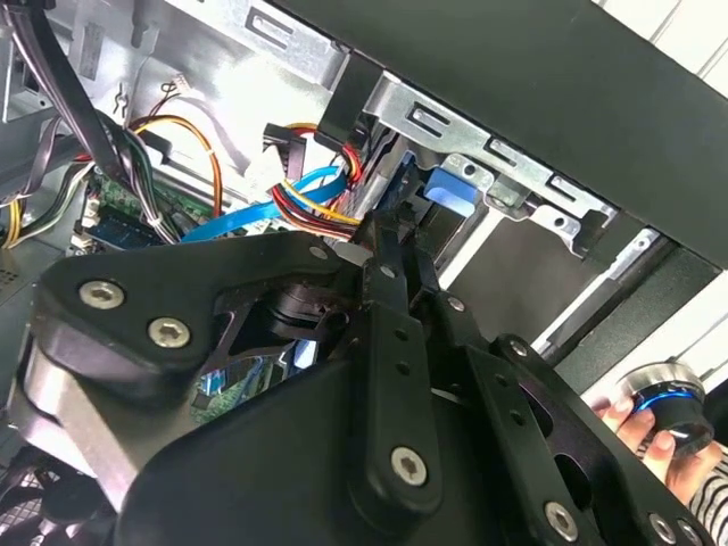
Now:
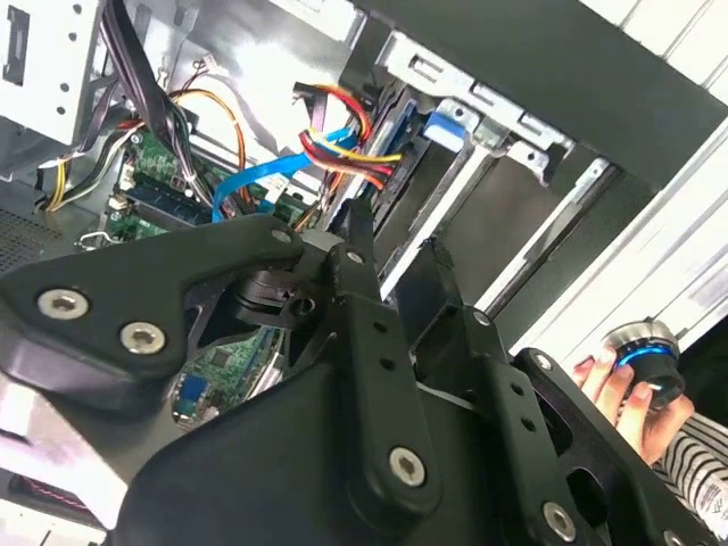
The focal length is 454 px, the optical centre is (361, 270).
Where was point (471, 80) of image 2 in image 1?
[486, 135]
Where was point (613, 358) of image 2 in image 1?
[632, 405]
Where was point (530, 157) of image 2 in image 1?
[558, 222]
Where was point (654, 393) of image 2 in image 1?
[679, 440]
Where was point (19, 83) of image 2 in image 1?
out of view
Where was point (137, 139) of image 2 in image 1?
[100, 171]
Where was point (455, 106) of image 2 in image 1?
[465, 162]
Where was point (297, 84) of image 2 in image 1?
[269, 126]
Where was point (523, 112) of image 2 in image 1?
[553, 173]
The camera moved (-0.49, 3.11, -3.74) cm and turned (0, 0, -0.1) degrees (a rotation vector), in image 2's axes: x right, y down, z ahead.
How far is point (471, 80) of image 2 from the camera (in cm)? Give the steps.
In image 1: (486, 135)
Lens distortion: small
Without the rotation = (486, 135) rotated by (0, 0, 0.1) degrees = (486, 135)
Parallax in y = 135 - 80 = 55 px
Pixels from centre = 135 - 270 = -135 px
Depth = (focal length × move down - pixels from centre × move ahead) / parallax = (454 × 3.11 - (-135) × (-3.74)) / 55 = (1411.94 - 504.9) / 55 = 907.04 / 55 = 16.5 cm
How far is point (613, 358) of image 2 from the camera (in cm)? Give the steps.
In image 1: (632, 405)
Lens distortion: small
Without the rotation = (632, 405) rotated by (0, 0, 0.1) degrees = (632, 405)
Parallax in y = 405 - 358 = 47 px
Pixels from centre = 405 - 270 = 135 px
Depth = (focal length × move down - pixels from centre × move ahead) / parallax = (454 × 3.11 - 135 × (-3.74)) / 47 = (1411.94 - (-504.9)) / 47 = 1916.84 / 47 = 40.8 cm
